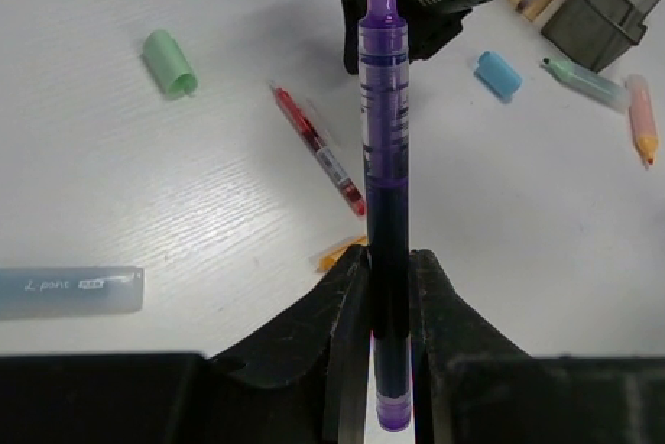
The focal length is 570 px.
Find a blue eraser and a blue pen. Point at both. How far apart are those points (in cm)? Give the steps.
Blue eraser: at (493, 70), depth ≈ 50.3 cm
Blue pen: at (6, 294), depth ≈ 29.6 cm
Offset in the image plane ≈ 33.0 cm
Depth offset = 50.3 − 29.6 = 20.7 cm
Total distance = √(offset in the image plane² + depth offset²) = √(33.0² + 20.7²) = 39.0 cm
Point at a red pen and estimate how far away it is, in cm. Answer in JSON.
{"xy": [291, 110], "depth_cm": 41.6}
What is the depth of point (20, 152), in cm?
33.5
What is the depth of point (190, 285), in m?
0.345
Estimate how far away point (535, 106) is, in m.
0.526
